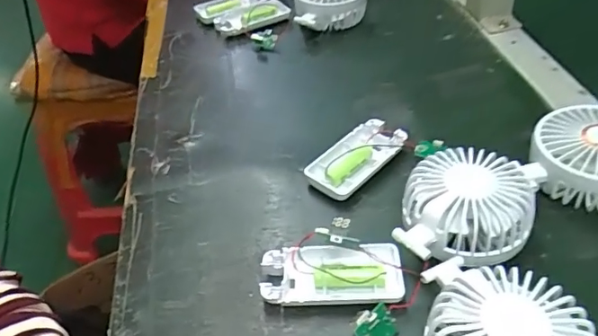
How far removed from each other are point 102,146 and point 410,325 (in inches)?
48.50

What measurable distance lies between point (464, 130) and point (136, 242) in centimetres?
31.3

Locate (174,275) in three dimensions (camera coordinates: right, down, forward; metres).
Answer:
(-0.092, 0.079, 0.379)

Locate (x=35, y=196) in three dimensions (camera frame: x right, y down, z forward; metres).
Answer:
(-0.578, 0.062, 1.112)

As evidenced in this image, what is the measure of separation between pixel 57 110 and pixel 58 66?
93 millimetres

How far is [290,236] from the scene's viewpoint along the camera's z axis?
398mm

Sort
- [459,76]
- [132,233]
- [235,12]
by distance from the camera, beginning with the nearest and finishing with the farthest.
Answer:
[132,233], [459,76], [235,12]

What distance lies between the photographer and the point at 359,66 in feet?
1.86

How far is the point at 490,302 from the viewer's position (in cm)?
29.6

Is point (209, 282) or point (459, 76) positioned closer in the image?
point (209, 282)

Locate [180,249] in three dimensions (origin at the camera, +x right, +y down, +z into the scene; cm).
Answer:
(-9.2, 6.3, 39.7)

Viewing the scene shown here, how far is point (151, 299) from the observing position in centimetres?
36.7

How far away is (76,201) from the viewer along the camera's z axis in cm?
111.6

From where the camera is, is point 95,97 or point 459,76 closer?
point 459,76

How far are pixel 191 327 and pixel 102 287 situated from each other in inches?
23.47

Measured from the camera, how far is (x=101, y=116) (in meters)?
0.99

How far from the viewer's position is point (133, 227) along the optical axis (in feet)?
1.38

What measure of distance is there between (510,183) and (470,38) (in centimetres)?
30.1

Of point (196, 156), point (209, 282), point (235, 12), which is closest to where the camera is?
point (209, 282)

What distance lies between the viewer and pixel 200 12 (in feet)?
2.21

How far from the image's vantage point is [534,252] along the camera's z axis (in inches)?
14.80

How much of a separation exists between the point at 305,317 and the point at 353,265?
1.98 inches
